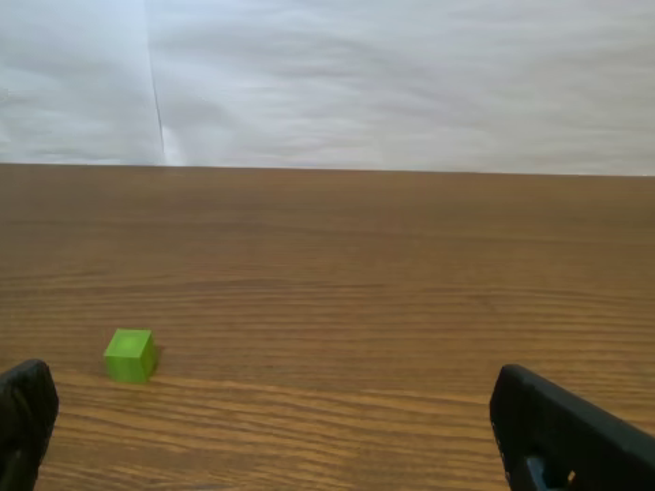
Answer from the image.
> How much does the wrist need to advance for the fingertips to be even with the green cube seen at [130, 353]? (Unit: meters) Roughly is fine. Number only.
0.16
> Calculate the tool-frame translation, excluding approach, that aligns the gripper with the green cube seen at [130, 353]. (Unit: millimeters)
left by 100 / down by 134
